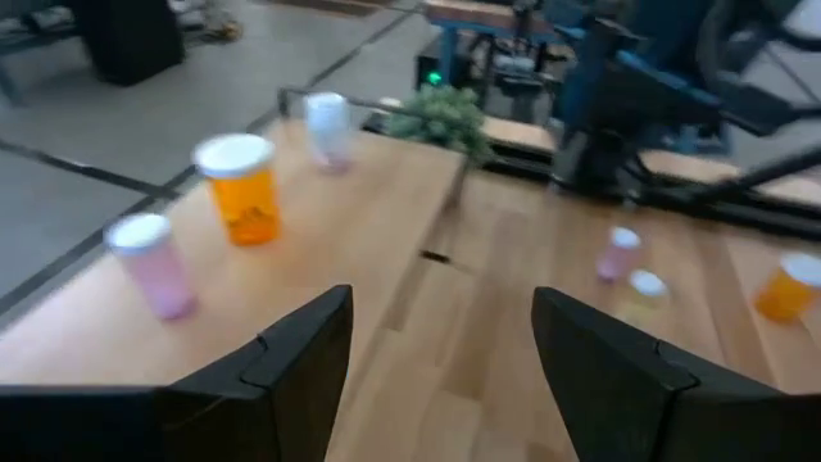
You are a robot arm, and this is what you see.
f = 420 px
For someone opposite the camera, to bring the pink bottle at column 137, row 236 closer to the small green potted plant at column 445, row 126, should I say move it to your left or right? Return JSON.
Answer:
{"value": "left"}
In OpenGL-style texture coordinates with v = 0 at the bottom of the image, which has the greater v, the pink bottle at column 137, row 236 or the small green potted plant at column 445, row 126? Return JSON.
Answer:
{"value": "the small green potted plant"}
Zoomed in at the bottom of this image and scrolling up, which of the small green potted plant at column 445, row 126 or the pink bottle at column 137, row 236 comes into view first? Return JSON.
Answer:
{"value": "the pink bottle"}
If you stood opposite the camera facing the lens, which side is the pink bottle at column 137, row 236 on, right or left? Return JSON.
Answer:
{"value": "right"}
